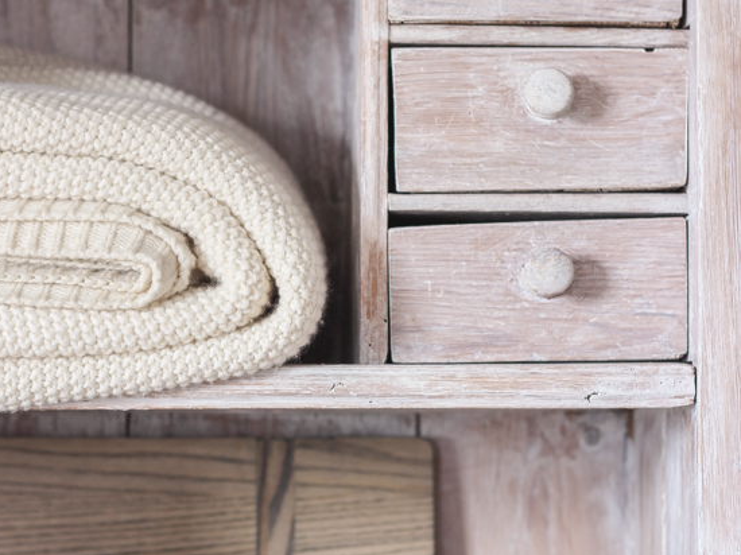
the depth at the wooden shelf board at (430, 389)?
roughly 1138 millimeters
